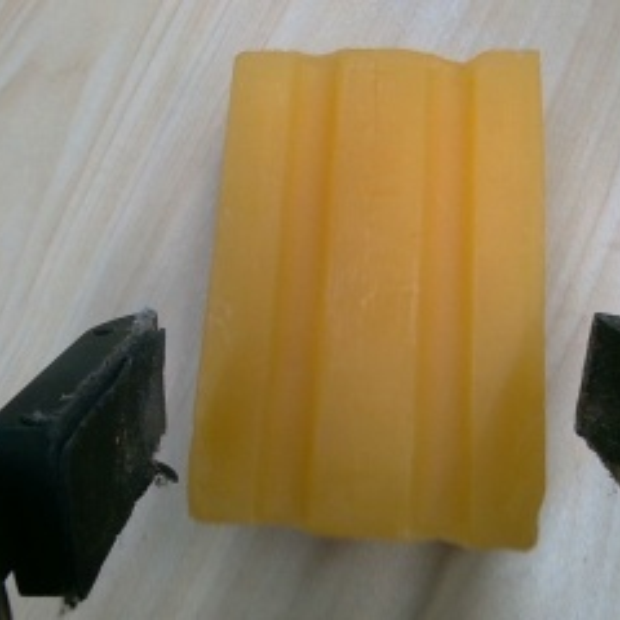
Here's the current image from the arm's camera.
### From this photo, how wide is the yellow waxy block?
approx. 69 millimeters

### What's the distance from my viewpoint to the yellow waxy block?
approx. 115 millimeters

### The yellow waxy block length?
approx. 103 millimeters

